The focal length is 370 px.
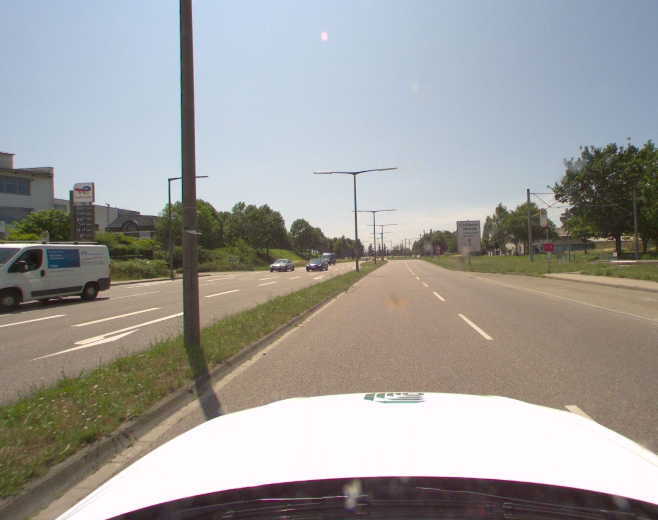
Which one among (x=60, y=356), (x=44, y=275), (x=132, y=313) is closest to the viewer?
(x=60, y=356)

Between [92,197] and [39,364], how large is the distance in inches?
1030

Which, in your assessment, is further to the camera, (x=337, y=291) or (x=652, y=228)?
(x=652, y=228)

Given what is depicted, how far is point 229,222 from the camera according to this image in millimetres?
69279

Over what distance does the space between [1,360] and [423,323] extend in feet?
23.7

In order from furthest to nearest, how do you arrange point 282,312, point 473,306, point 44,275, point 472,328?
point 44,275
point 473,306
point 282,312
point 472,328

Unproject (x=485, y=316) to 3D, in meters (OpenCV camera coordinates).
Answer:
(3.92, 1.40, 8.64)

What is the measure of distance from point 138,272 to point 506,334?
1271 inches

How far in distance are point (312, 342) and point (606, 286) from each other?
44.1 feet

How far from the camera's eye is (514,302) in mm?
11103

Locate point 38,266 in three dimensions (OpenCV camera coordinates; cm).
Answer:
(-919, 20, 1374)

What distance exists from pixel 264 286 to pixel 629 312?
1636 cm

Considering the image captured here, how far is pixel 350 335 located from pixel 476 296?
7771 millimetres

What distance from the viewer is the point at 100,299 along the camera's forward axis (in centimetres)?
1672

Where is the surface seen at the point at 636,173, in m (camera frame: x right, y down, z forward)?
(32.79, -9.07, 34.19)

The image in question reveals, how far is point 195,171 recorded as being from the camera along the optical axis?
19.7ft

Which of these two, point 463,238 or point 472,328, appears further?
point 463,238

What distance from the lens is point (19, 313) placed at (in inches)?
508

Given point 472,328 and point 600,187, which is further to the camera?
point 600,187

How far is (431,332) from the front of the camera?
23.4ft

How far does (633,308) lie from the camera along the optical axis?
8.68m

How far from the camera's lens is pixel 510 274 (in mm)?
24551

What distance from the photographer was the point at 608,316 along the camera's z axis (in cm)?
802
